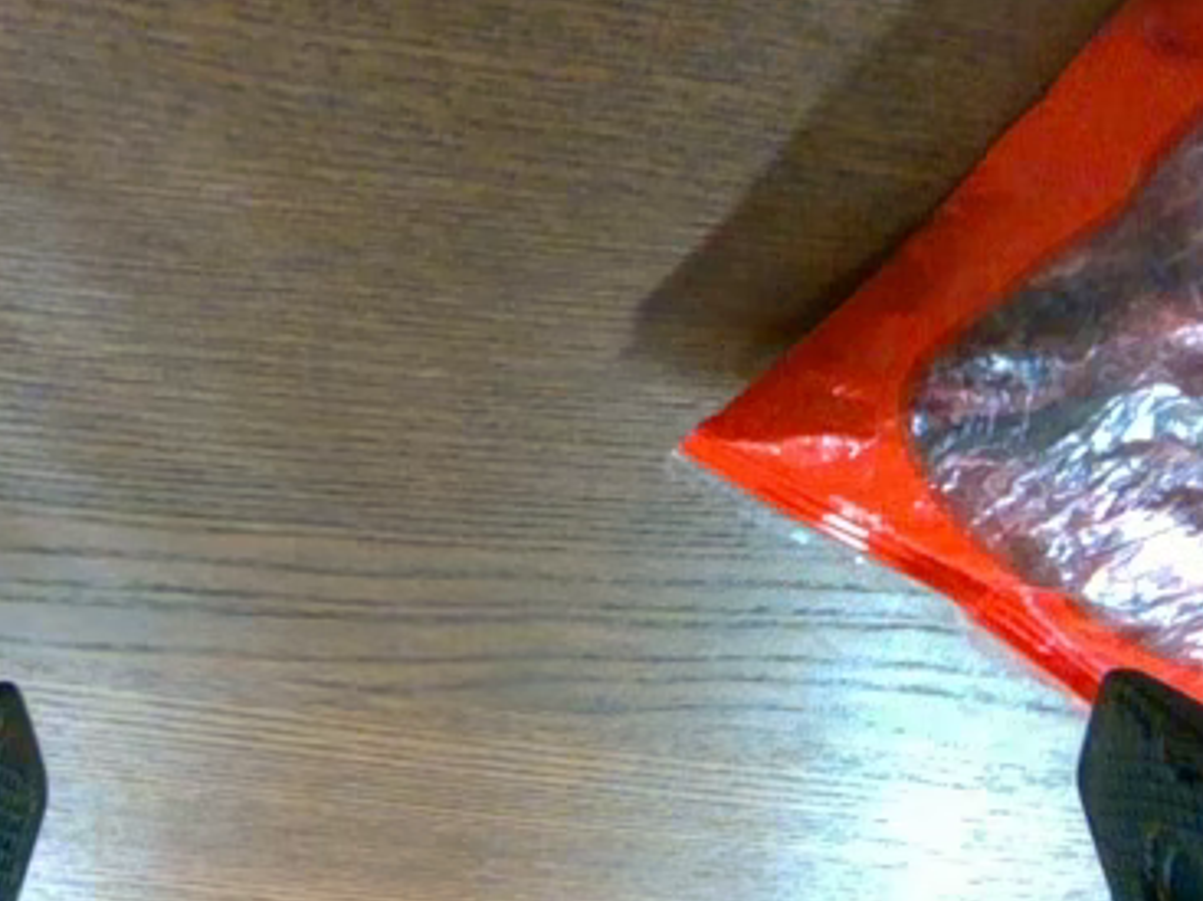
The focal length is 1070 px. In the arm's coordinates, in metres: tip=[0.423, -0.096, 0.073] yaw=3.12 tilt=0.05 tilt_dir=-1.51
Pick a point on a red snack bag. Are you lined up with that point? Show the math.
Red snack bag: at (1198, 404)
Going straight down, the gripper lands at: (566, 369)
Gap right in the picture ≈ 0.082 m
Gap up in the picture ≈ 0.009 m, ignoring height (the point only appears below the landing spot because of the viewpoint)
Picture right, in the arm's axes = (cos(yaw), sin(yaw)) = (cos(3.12), sin(3.12)) = (-1.000, 0.022)
Picture up, in the arm's axes = (-sin(yaw), cos(yaw)) = (-0.022, -1.000)
Move = gap right × picture right + gap up × picture up = 0.082 × (-1.000, 0.022) + 0.009 × (-0.022, -1.000) = (-0.082, -0.007) m
New position = tip + move = (0.423, -0.096) + (-0.082, -0.007) = (0.341, -0.103) m
Length of the move = √((-0.082)² + (-0.007)²) = 0.082 m
Lined up (within 0.02 m)? 0.082 ≥ 0.02, so no
